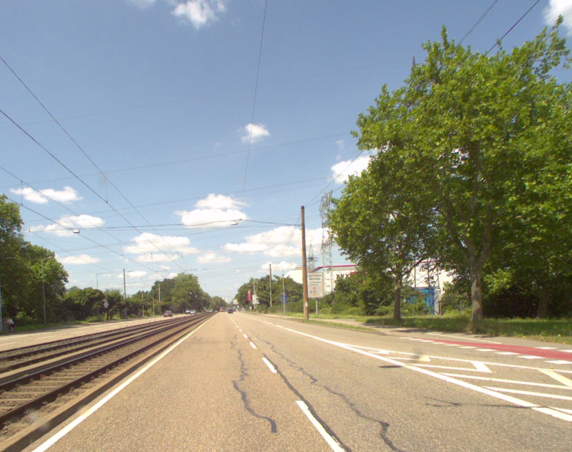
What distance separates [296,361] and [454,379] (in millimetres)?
4311

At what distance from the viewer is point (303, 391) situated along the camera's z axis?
7336 mm

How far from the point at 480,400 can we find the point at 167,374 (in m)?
6.34

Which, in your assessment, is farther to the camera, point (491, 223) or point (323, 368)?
point (491, 223)

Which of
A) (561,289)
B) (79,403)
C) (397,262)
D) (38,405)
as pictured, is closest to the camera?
(79,403)

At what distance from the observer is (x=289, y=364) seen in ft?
35.4

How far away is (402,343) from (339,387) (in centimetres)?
983

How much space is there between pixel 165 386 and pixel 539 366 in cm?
888

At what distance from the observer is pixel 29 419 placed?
5666mm

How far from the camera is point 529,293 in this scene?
133 ft

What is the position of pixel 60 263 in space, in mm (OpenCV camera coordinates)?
(-31624, 4880, 54425)

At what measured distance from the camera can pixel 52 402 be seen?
265 inches

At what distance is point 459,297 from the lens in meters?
40.4

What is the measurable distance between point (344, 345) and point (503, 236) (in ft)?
45.6

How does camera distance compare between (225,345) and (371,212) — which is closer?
(225,345)

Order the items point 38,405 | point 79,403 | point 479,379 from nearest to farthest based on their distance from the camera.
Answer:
point 79,403, point 38,405, point 479,379

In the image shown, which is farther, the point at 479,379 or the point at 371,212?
the point at 371,212

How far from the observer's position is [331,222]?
32070 mm

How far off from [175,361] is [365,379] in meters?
5.54

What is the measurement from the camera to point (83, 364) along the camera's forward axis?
12.0 meters

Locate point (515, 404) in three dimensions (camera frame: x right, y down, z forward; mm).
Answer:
(3440, 2691, 6524)

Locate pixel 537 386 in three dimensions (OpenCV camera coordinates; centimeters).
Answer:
(451, 293, 793)

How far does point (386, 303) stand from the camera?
5600 centimetres
